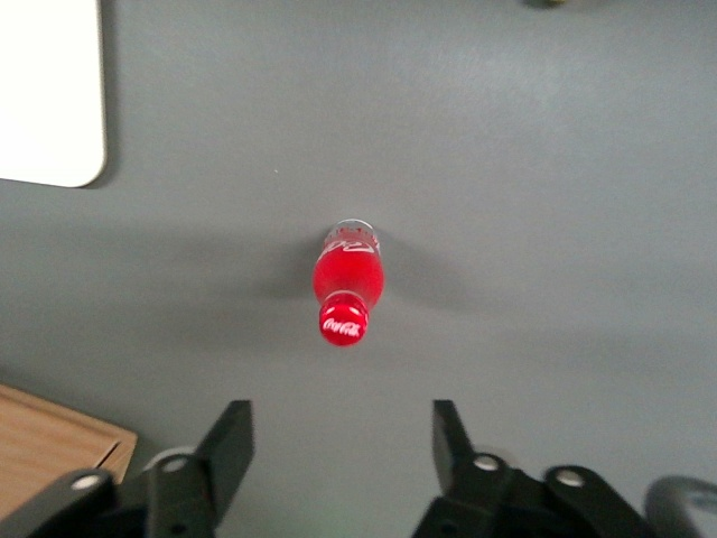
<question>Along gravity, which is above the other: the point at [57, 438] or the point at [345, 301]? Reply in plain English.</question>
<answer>The one that's higher is the point at [345, 301].</answer>
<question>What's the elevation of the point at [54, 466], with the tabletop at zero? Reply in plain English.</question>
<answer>Measured up from the tabletop, the point at [54, 466] is at 0.070 m.</answer>
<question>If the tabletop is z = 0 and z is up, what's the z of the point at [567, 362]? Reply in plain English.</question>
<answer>The point at [567, 362] is 0.000 m above the tabletop.</answer>
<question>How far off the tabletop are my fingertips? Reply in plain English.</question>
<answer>The tool tip's height over the tabletop is 0.272 m.</answer>
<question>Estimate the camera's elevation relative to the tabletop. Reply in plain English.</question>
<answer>The lens's height over the tabletop is 0.405 m.</answer>
